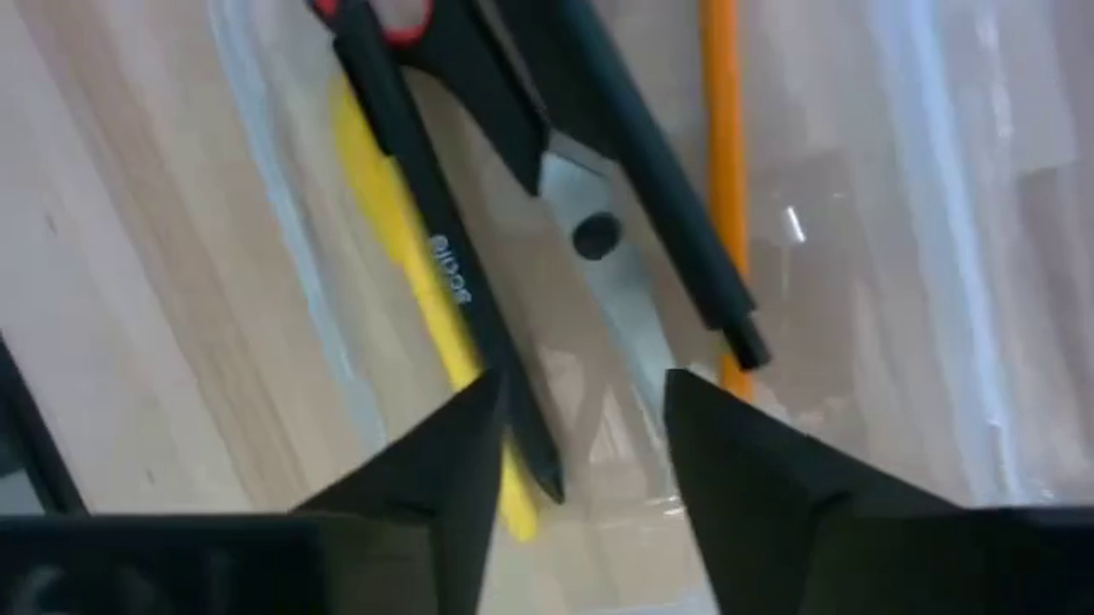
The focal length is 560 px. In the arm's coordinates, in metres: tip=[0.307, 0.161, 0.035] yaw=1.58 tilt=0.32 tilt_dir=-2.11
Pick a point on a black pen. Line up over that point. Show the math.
Black pen: pixel (658, 171)
Where the gripper would land: (625, 353)
Offset right in the picture ≈ 0.008 m
Offset up in the picture ≈ 0.045 m
Picture right, in the arm's axes = (cos(yaw), sin(yaw)) = (cos(1.58), sin(1.58)) = (-0.009, 1.000)
Picture up, in the arm's axes = (-sin(yaw), cos(yaw)) = (-1.000, -0.009)
Move = offset right * picture right + offset up * picture up = 0.008 * (-0.009, 1.000) + 0.045 * (-1.000, -0.009) = (-0.045, 0.008) m
Target = tip + move = (0.307, 0.161) + (-0.045, 0.008) = (0.262, 0.169) m
Distance to move = sqrt((-0.045)^2 + 0.008^2) = 0.046 m
Lined up before the move (within 0.02 m)? 0.046 >= 0.02, so no
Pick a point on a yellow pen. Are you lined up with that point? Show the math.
Yellow pen: pixel (419, 257)
Where the gripper would land: (625, 353)
Offset right in the picture ≈ -0.052 m
Offset up in the picture ≈ 0.024 m
Picture right, in the arm's axes = (cos(yaw), sin(yaw)) = (cos(1.58), sin(1.58)) = (-0.009, 1.000)
Picture up, in the arm's axes = (-sin(yaw), cos(yaw)) = (-1.000, -0.009)
Move = offset right * picture right + offset up * picture up = -0.052 * (-0.009, 1.000) + 0.024 * (-1.000, -0.009) = (-0.024, -0.052) m
Target = tip + move = (0.307, 0.161) + (-0.024, -0.052) = (0.283, 0.109) m
Distance to move = sqrt((-0.024)^2 + (-0.052)^2) = 0.057 m
Lined up (within 0.02 m)? 0.057 >= 0.02, so no
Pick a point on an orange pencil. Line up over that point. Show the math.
Orange pencil: pixel (727, 156)
Where the gripper would land: (625, 353)
Offset right in the picture ≈ 0.022 m
Offset up in the picture ≈ 0.050 m
Picture right, in the arm's axes = (cos(yaw), sin(yaw)) = (cos(1.58), sin(1.58)) = (-0.009, 1.000)
Picture up, in the arm's axes = (-sin(yaw), cos(yaw)) = (-1.000, -0.009)
Move = offset right * picture right + offset up * picture up = 0.022 * (-0.009, 1.000) + 0.050 * (-1.000, -0.009) = (-0.050, 0.022) m
Target = tip + move = (0.307, 0.161) + (-0.050, 0.022) = (0.257, 0.183) m
Distance to move = sqrt((-0.050)^2 + 0.022^2) = 0.055 m
Lined up before the move (within 0.02 m)? 0.055 >= 0.02, so no
